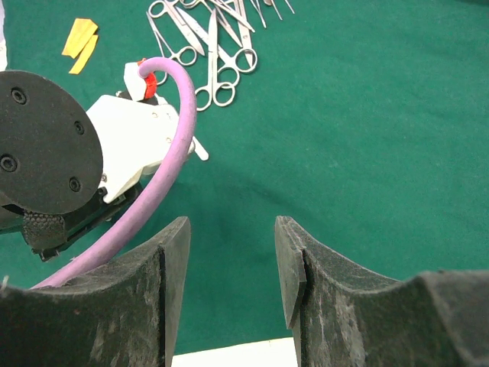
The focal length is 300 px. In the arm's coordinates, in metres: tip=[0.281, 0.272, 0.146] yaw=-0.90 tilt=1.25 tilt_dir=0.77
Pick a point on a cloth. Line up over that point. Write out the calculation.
Cloth: at (354, 134)
Where the gripper would land: (279, 252)
Gap right in the picture ≈ 0.076 m
Gap up in the picture ≈ 0.102 m
Picture right, in the arm's axes = (cos(yaw), sin(yaw)) = (cos(-0.90), sin(-0.90)) = (0.622, -0.783)
Picture up, in the arm's axes = (-sin(yaw), cos(yaw)) = (0.783, 0.622)
Move = gap right * picture right + gap up * picture up = 0.076 * (0.622, -0.783) + 0.102 * (0.783, 0.622) = (0.127, 0.004) m
Goal = tip + move = (0.281, 0.272) + (0.127, 0.004) = (0.408, 0.276) m
Length of the move = sqrt(0.127^2 + 0.004^2) = 0.127 m
Lined up already (within 0.02 m)? 0.127 >= 0.02, so no
